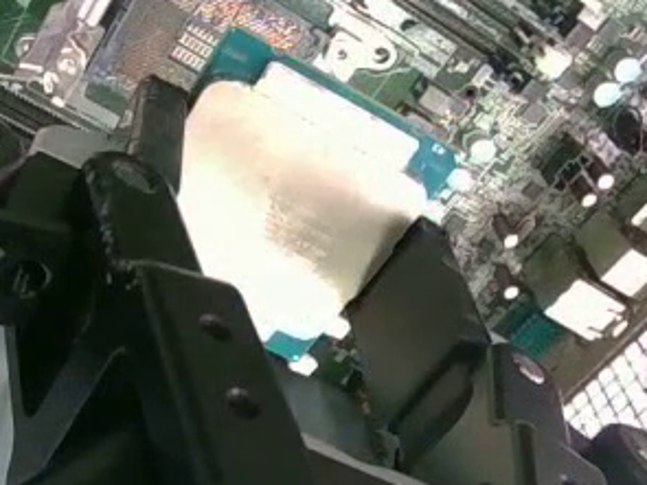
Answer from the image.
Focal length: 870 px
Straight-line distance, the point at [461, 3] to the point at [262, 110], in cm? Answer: 15 cm
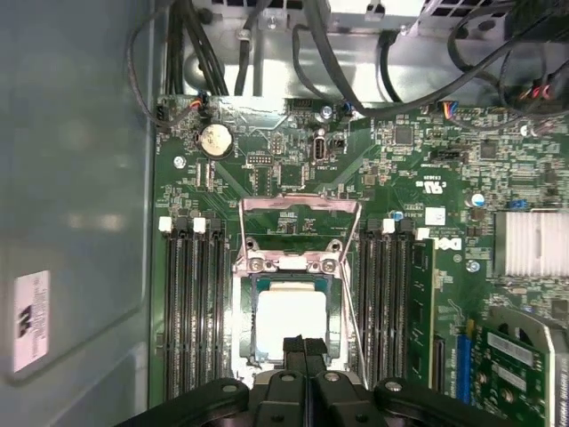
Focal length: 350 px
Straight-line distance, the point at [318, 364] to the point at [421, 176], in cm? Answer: 15 cm
